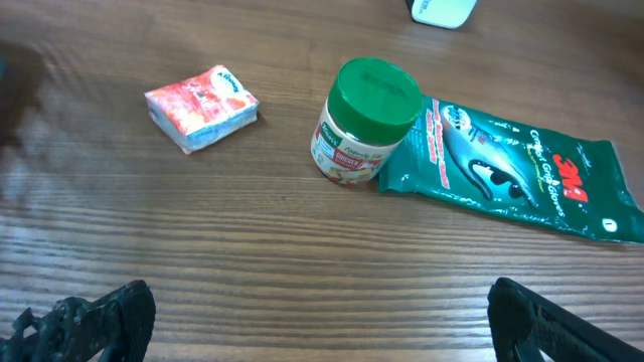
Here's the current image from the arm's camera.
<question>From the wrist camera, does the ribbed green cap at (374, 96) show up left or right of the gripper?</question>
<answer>Measured against the claw, the ribbed green cap at (374, 96) lies right.</answer>
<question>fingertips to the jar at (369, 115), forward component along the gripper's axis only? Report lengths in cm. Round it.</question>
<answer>Moving straight along its axis, the tool tip reaches the level of the jar at (369, 115) after 14 cm.</answer>
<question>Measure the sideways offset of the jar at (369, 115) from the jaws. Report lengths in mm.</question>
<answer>To line the gripper up with the jar at (369, 115), it needs to move 31 mm to the right.</answer>
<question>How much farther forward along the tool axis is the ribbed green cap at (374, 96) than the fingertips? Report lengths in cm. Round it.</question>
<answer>The gripper's remaining advance to be level with the ribbed green cap at (374, 96) is 16 cm.</answer>
